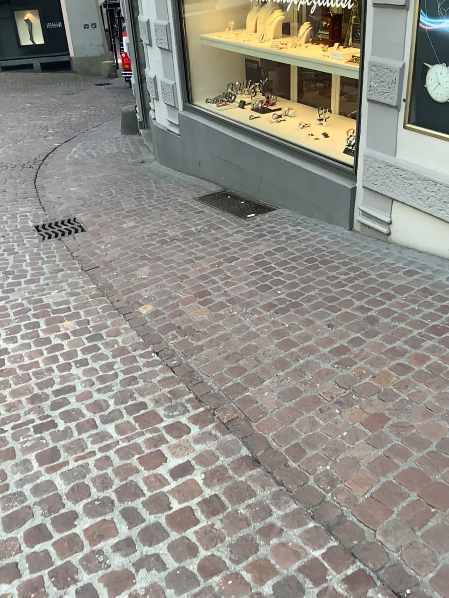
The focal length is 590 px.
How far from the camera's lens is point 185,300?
11.6ft

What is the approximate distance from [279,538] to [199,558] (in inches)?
10.3

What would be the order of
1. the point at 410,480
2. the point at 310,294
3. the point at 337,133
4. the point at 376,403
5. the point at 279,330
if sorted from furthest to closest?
1. the point at 337,133
2. the point at 310,294
3. the point at 279,330
4. the point at 376,403
5. the point at 410,480

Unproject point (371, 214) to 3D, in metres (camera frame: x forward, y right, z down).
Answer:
(3.95, 0.98, -0.57)

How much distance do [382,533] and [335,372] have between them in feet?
2.91

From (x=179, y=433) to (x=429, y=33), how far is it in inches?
96.4

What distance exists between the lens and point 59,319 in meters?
3.47

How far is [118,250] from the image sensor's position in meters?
4.42

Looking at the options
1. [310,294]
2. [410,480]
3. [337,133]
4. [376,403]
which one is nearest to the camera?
[410,480]

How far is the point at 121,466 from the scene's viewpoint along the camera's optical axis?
2268 millimetres

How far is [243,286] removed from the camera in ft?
11.8

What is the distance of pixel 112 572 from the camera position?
1.83 meters

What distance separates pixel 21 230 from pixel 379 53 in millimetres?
3145

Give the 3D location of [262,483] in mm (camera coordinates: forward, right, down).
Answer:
(2147, 137, 661)

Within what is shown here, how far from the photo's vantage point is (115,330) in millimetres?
3298

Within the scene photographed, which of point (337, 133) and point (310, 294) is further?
point (337, 133)

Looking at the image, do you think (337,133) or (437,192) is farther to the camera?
(337,133)

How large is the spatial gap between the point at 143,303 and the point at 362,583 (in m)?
2.19

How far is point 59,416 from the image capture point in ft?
8.49

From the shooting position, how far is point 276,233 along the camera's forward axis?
4.32m

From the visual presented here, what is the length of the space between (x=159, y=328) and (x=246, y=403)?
0.87 metres

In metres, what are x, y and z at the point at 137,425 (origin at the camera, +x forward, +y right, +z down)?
(2.51, -0.36, 0.53)

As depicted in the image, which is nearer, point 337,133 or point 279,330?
point 279,330
